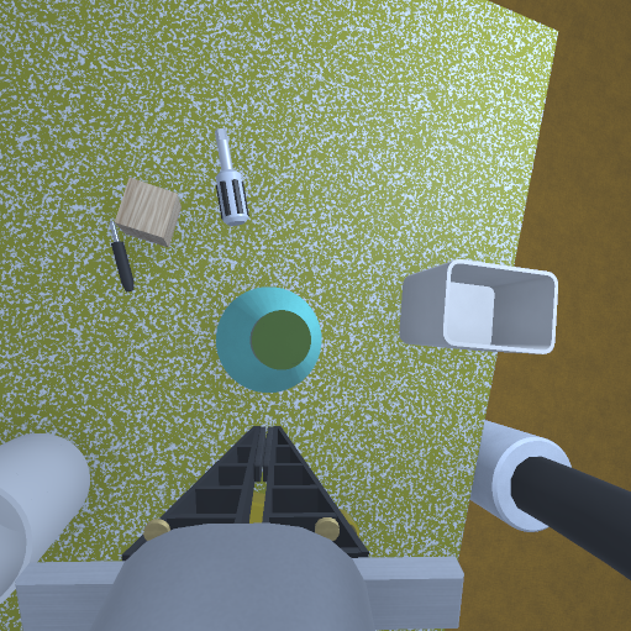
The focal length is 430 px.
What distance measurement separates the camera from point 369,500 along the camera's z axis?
1.272 feet

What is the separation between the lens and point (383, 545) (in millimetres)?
388

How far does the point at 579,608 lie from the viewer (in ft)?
4.911

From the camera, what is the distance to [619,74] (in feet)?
5.424

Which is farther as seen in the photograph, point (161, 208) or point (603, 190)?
point (603, 190)

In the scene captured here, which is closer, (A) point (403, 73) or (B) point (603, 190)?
(A) point (403, 73)

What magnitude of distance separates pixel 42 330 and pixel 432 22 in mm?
457

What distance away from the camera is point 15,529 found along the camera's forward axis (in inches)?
12.58

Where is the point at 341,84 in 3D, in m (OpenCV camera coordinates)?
(0.024, -0.215, 0.403)

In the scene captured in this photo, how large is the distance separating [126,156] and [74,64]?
83 millimetres

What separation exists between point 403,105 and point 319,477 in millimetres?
358

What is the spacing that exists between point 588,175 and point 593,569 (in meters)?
1.426

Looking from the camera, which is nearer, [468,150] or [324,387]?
[324,387]

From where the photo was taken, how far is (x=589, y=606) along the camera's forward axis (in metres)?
1.506

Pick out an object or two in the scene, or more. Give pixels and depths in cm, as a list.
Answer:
- plug (121, 261): 34.2 cm
- bin (480, 308): 42.0 cm
- cube (148, 213): 32.3 cm
- bottle (269, 340): 21.1 cm
- screwdriver (230, 185): 35.3 cm

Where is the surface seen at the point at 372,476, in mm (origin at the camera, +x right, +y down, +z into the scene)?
(52, 148, 389)

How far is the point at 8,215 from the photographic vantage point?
33.4 cm

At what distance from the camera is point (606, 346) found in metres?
1.578
